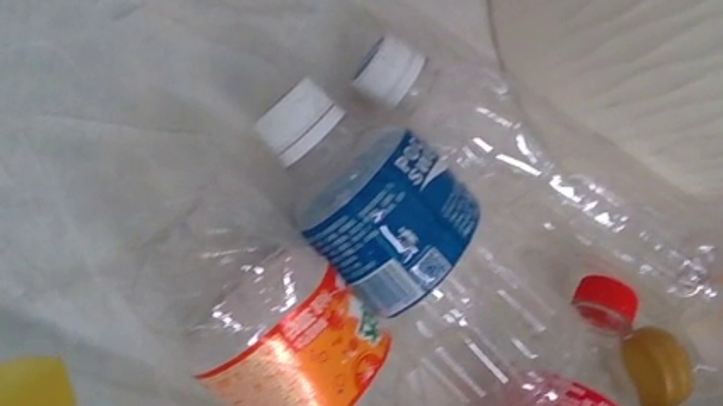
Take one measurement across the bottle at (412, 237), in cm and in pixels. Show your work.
Physical span ≈ 15.8 cm
Opposite edges: (286, 97), (555, 396)
Span in the image = √((555 - 286)² + (396 - 97)²) = 402 px
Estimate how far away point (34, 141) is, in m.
0.24
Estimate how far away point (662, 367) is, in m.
0.33
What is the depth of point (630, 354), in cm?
33.6
